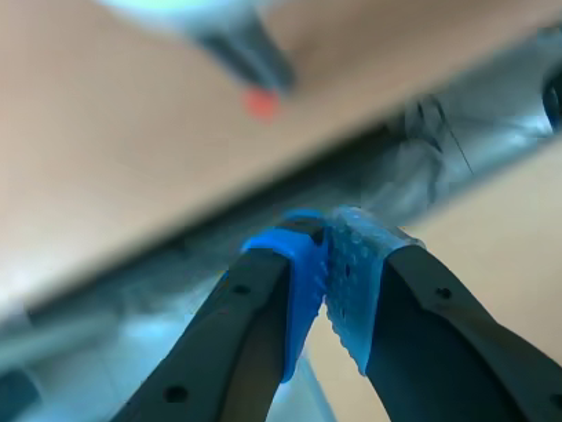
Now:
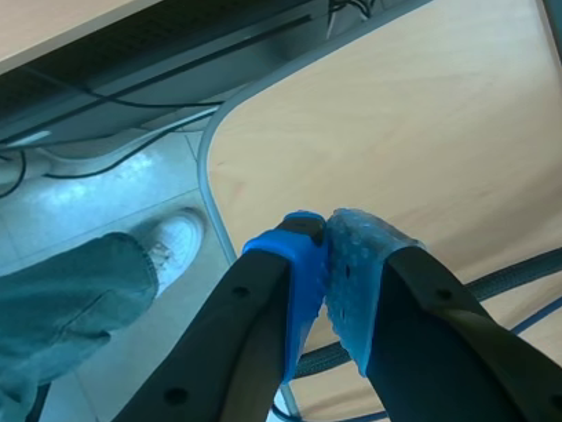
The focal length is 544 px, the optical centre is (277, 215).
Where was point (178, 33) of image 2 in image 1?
[266, 200]
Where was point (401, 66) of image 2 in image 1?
[481, 234]
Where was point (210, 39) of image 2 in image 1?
[294, 202]
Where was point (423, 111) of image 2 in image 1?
[508, 274]
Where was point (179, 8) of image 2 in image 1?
hidden
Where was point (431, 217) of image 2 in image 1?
hidden
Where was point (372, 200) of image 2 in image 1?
hidden
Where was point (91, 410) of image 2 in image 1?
out of view
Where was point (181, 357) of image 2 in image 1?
on the gripper
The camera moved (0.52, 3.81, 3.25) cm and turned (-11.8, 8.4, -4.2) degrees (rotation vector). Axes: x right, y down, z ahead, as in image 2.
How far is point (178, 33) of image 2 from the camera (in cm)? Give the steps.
Match in image 1: (266, 200)
Lens distortion: small
Corrected for the turn = (266, 200) rotated by (11.8, -8.4, 4.2) degrees = (189, 81)
Shift in y = 81 - 33 = 48 px
Pixels from centre = 81 - 215 = -134 px
Depth = (focal length * move down - pixels from centre * move ahead) / shift = (544 * 3.81 - (-134) * 3.25) / 48 = (2072.64 - (-435.5)) / 48 = 2508.14 / 48 = 52.3 cm
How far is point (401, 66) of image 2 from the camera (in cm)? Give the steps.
Match in image 1: (481, 234)
Lens distortion: small
Corrected for the turn = (481, 234) rotated by (11.8, -8.4, 4.2) degrees = (398, 134)
Shift in y = 134 - 66 = 68 px
Pixels from centre = 134 - 215 = -81 px
Depth = (focal length * move down - pixels from centre * move ahead) / shift = (544 * 3.81 - (-81) * 3.25) / 68 = (2072.64 - (-263.25)) / 68 = 2335.89 / 68 = 34.4 cm
